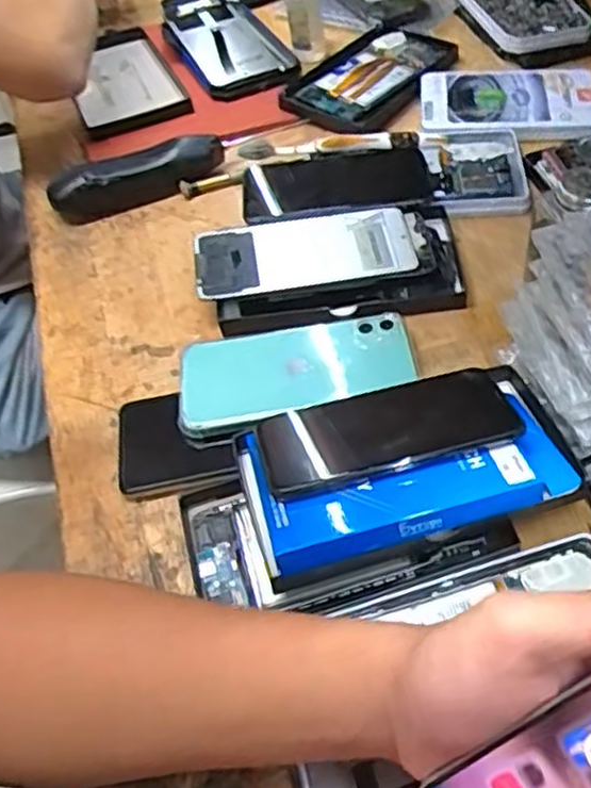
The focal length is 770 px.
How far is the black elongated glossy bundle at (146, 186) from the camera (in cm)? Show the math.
Opposite edges: (48, 200), (225, 149)
Physical size ≈ 15.3 cm
Size in the image = √((225 - 48)² + (200 - 149)²) = 184 px
Distance from the camera = focal length · physical size / size in the image = 770 · 15.3 / 184 = 64.0 cm
